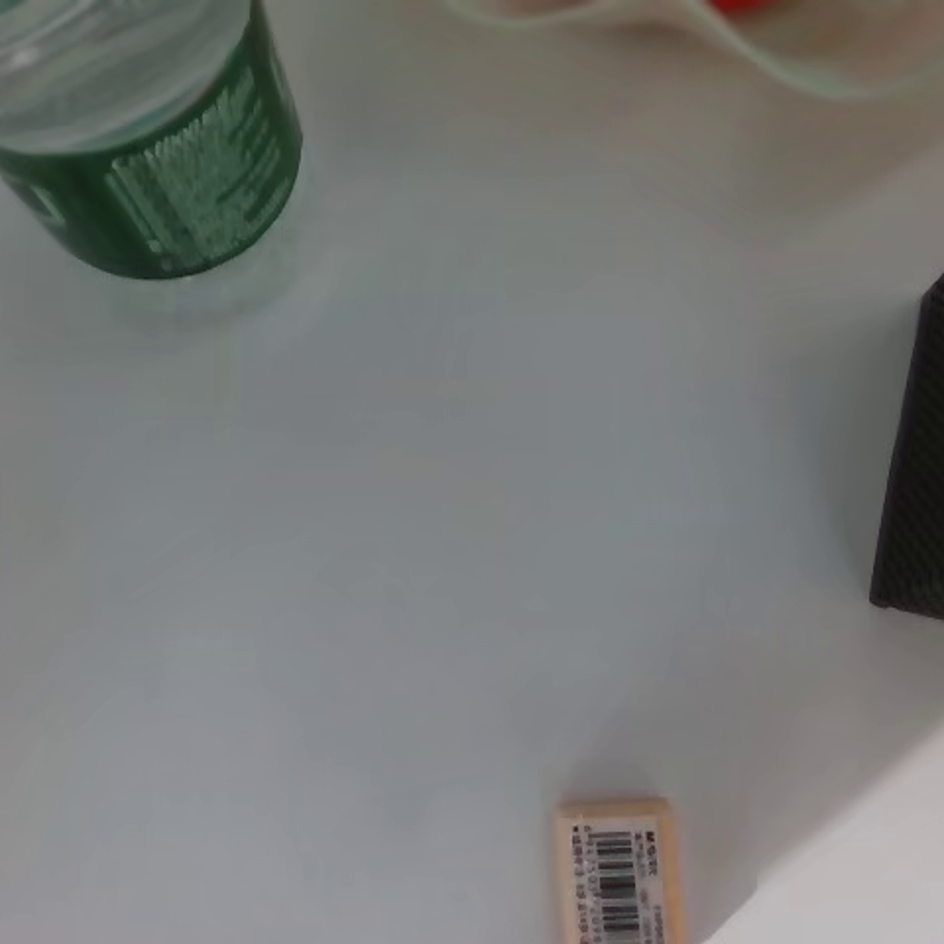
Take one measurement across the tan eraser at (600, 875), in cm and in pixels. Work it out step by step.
Actual size ≈ 2.2 cm
Edge pixels: (557, 878), (677, 870)
Size in pixels = sqrt((677 - 557)^2 + (878 - 870)^2) = 120 px
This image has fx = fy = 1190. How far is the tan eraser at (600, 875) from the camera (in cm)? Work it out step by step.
Distance = focal length * actual size / size in pixels = 1190 * 2.2 / 120 = 21.8 cm
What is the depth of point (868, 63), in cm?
27.8
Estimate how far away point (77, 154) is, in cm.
19.8
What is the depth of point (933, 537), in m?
0.215
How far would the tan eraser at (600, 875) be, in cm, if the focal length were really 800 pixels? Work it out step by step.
Distance = focal length * actual size / size in pixels = 800 * 2.2 / 120 = 14.7 cm
